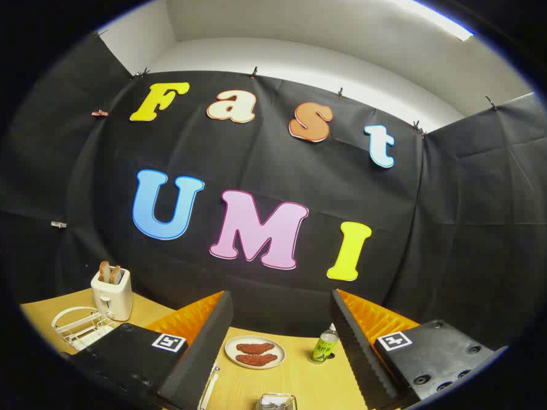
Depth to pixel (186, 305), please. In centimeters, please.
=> Looks like 70.3 centimeters.
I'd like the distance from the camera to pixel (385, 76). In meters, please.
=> That's 0.965 meters.
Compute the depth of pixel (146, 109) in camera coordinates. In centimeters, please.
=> Maybe 76.3 centimeters.
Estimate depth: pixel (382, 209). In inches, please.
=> Roughly 33.1 inches.
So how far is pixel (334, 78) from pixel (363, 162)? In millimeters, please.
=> approx 642 millimeters
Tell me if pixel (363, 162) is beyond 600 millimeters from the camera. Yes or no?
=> yes
